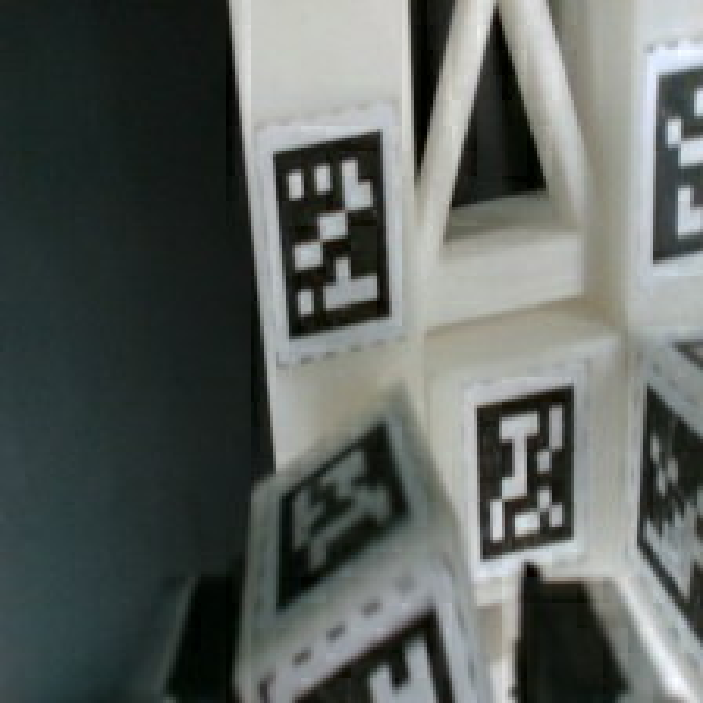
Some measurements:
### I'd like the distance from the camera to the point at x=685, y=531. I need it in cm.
Roughly 8.7 centimetres

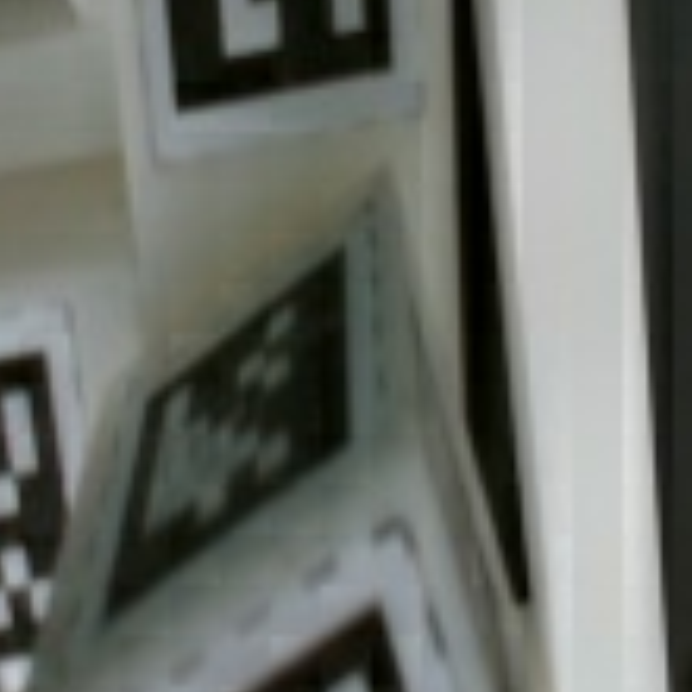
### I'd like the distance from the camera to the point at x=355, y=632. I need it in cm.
Roughly 6.7 centimetres

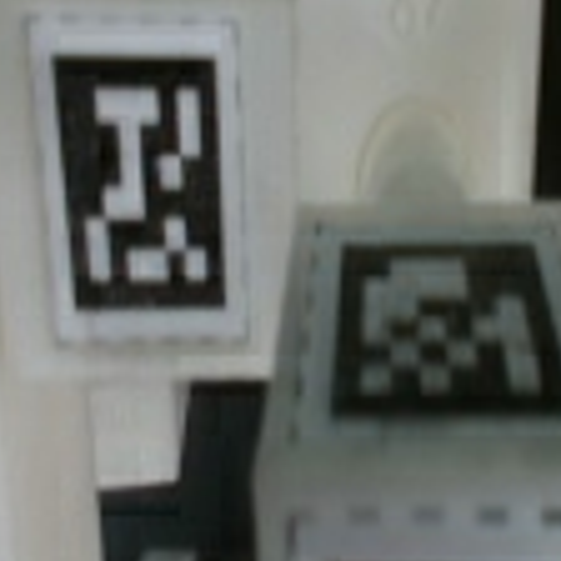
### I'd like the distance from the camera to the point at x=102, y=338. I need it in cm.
Roughly 11.1 centimetres

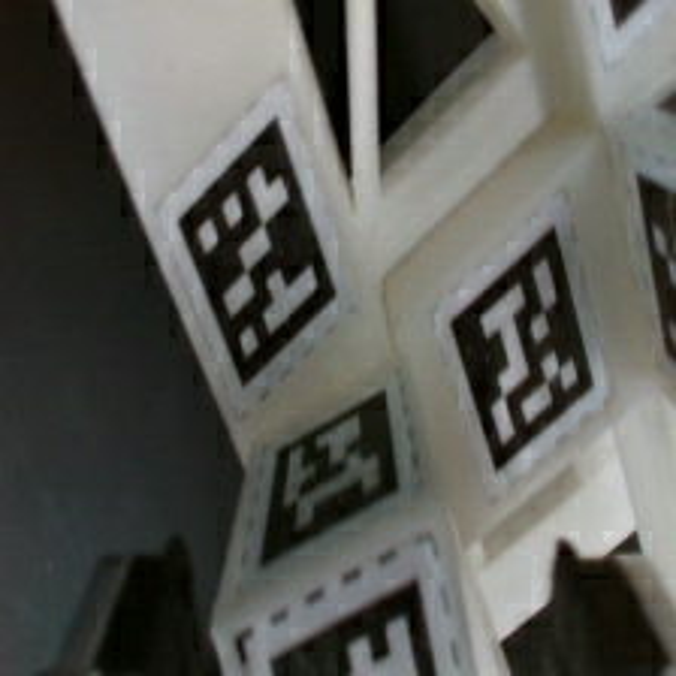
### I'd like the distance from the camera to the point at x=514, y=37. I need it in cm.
Roughly 8.8 centimetres

